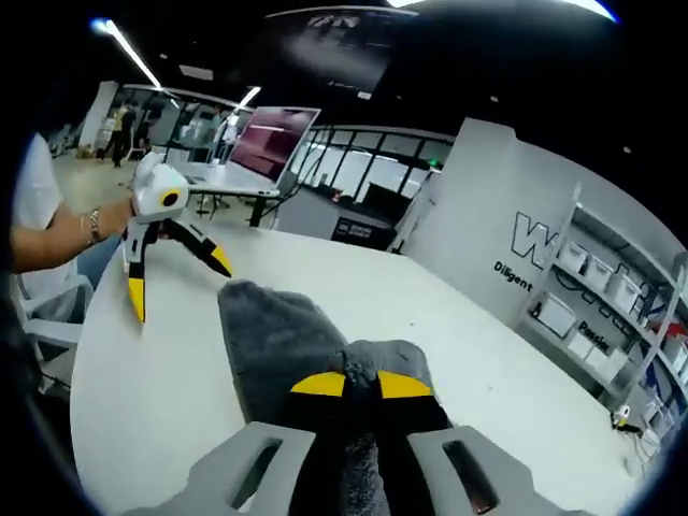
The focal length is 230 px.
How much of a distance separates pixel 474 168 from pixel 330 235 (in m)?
1.95

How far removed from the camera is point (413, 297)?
0.67 m

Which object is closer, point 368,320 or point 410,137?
point 368,320

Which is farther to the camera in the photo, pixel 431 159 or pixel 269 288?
pixel 431 159

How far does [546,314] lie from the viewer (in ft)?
5.03

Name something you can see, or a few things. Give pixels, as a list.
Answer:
- table (151, 376)

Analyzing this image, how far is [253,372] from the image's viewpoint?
0.21m

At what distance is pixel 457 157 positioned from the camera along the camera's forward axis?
2462mm

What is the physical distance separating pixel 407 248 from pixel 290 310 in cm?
271.0

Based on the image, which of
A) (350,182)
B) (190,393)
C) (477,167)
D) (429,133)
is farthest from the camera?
(350,182)

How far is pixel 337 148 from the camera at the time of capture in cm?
524.8

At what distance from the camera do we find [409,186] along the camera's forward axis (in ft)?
12.37

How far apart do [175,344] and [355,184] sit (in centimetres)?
491.3

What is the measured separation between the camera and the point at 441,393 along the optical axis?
303 mm

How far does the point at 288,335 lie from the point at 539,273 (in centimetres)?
263.4

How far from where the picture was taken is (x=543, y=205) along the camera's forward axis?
1853mm

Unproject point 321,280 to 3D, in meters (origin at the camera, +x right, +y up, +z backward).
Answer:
(-0.078, -0.027, -0.513)

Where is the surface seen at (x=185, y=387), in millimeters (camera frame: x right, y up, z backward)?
(-168, -117, -153)
